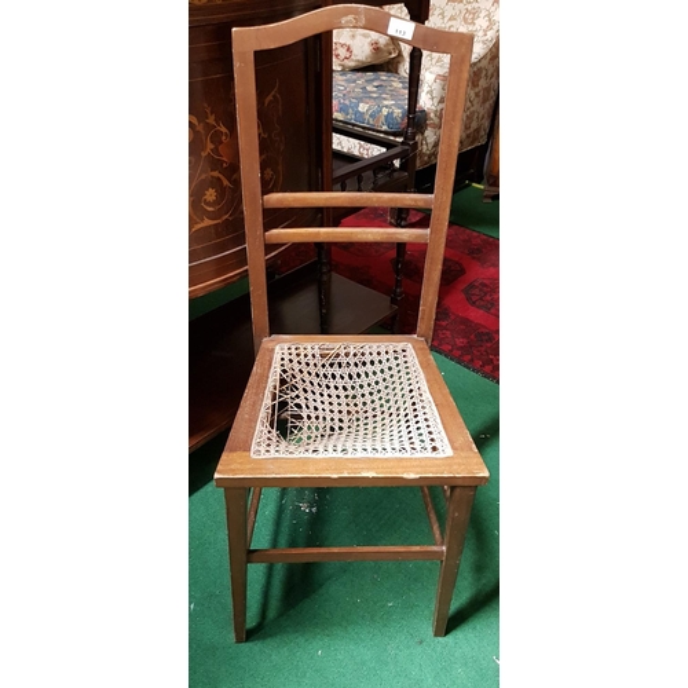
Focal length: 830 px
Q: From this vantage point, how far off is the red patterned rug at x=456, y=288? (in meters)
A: 3.38 metres.
